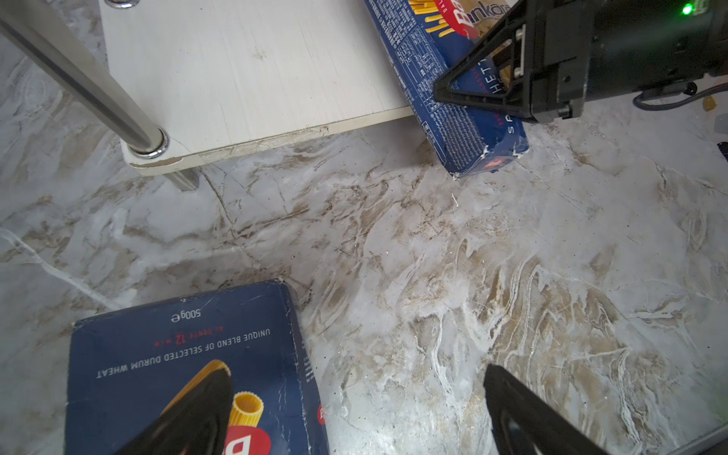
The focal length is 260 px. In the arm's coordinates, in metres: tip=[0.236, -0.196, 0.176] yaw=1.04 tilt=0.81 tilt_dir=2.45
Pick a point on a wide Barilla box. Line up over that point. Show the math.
Wide Barilla box: at (190, 375)
Spot straight below the gripper: (331, 348)
Error right in the picture: about -0.096 m
Error up in the picture: about -0.010 m
Picture right, in the arm's axes = (cos(yaw), sin(yaw)) = (cos(1.04), sin(1.04)) = (0.506, 0.862)
Picture up, in the arm's axes = (-sin(yaw), cos(yaw)) = (-0.862, 0.506)
Move = error right * picture right + error up * picture up = -0.096 * (0.506, 0.862) + (-0.010) * (-0.862, 0.506) = (-0.040, -0.088) m
New position = tip + move = (0.236, -0.196) + (-0.040, -0.088) = (0.196, -0.284) m
Length of the move = sqrt((-0.040)^2 + (-0.088)^2) = 0.097 m
Already lined up (within 0.02 m)? 0.097 >= 0.02, so no
